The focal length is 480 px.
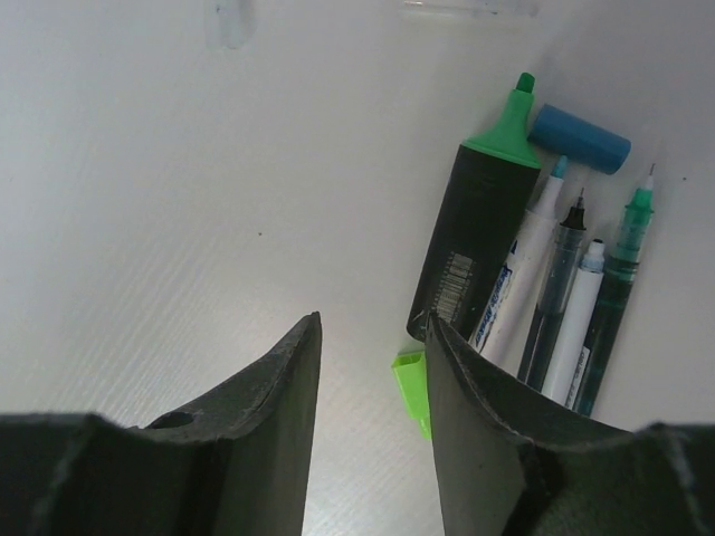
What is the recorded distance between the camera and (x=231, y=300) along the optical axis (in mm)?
217

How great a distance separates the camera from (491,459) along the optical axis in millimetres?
62

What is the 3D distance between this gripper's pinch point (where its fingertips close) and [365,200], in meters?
0.056

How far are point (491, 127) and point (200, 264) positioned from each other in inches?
5.31

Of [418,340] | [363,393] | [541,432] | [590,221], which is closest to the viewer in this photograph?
[541,432]

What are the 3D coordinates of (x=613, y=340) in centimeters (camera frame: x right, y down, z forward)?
(8.9, 2.5, 16.3)

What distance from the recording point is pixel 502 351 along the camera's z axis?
0.183 m

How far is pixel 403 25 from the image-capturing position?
0.539 feet

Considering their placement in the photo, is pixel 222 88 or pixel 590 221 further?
pixel 222 88

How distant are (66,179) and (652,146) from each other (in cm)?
24.2

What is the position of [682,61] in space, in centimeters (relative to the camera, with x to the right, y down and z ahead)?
(10.0, -6.3, 14.2)

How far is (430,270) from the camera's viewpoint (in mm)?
173

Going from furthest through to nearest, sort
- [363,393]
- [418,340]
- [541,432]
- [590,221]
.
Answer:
[363,393] → [418,340] → [590,221] → [541,432]

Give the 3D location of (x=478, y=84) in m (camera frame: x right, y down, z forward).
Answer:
(0.041, -0.062, 0.162)

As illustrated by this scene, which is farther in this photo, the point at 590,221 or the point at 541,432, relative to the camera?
the point at 590,221

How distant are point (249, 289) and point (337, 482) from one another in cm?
10.0

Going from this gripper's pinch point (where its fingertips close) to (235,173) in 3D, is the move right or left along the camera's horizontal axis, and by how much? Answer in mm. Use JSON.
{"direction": "left", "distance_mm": 55}

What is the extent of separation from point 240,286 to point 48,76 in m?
0.125

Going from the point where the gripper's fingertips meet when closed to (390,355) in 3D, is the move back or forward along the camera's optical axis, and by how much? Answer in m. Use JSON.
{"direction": "forward", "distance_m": 0.050}

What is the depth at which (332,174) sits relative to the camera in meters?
0.186

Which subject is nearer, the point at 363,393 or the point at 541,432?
the point at 541,432

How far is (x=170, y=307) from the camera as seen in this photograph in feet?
0.749

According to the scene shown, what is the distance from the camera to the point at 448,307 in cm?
17.2

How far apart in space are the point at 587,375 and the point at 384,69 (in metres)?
0.131

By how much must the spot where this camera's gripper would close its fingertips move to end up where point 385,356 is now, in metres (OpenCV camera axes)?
(0.007, 0.020, 0.051)

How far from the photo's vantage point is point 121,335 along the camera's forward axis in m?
0.242

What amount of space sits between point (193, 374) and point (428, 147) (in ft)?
0.505
